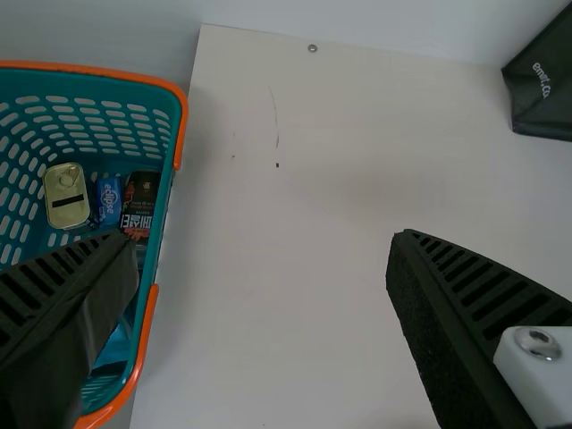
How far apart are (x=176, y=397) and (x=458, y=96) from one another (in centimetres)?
55.9

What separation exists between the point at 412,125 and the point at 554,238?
24.9 cm

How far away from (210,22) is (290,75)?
0.469 ft

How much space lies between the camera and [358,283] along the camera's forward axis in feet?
1.374

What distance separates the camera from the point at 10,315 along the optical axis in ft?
0.243

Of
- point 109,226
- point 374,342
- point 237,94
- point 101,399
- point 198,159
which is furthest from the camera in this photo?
point 109,226

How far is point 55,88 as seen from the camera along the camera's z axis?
0.431m

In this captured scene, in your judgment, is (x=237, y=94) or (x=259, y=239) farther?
(x=237, y=94)

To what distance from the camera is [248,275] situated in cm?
40.5

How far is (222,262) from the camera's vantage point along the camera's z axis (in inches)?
15.99

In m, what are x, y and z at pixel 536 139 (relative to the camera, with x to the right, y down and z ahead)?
(0.385, -0.106, 0.530)

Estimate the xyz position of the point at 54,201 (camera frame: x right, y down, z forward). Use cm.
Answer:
(-33.0, -1.1, 49.1)

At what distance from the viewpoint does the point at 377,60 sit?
1.767ft

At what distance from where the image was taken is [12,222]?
46.1cm

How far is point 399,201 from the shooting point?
46.3 cm

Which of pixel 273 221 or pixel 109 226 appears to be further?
pixel 109 226

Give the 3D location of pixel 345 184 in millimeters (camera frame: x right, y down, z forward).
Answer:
(78, -32, 461)

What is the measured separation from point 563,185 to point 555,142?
0.073 m

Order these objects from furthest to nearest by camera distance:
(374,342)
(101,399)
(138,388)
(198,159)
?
(198,159) → (374,342) → (138,388) → (101,399)

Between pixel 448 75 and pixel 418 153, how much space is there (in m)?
0.160

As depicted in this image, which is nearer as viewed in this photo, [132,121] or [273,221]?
[273,221]

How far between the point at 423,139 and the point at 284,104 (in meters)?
0.206

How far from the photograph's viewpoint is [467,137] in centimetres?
51.4
